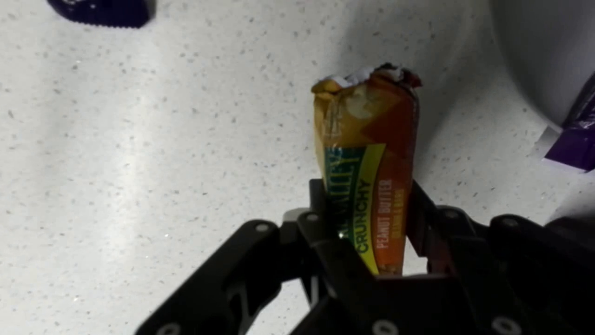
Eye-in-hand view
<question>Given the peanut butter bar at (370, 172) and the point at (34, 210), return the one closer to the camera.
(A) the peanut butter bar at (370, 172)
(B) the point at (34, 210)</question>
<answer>(A) the peanut butter bar at (370, 172)</answer>
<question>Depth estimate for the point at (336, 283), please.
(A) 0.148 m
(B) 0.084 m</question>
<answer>(B) 0.084 m</answer>
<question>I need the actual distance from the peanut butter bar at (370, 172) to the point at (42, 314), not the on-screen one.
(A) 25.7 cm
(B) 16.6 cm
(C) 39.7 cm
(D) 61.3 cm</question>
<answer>(A) 25.7 cm</answer>
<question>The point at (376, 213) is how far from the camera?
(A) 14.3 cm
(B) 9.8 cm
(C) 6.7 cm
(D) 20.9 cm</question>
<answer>(A) 14.3 cm</answer>
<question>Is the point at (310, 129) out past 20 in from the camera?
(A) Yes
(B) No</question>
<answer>(B) No</answer>
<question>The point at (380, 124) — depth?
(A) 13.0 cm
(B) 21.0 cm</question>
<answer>(A) 13.0 cm</answer>
